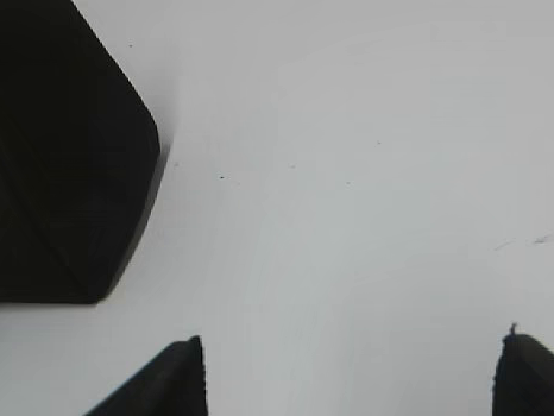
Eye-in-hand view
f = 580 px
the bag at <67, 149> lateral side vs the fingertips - left
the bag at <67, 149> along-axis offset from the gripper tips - 9.6 in
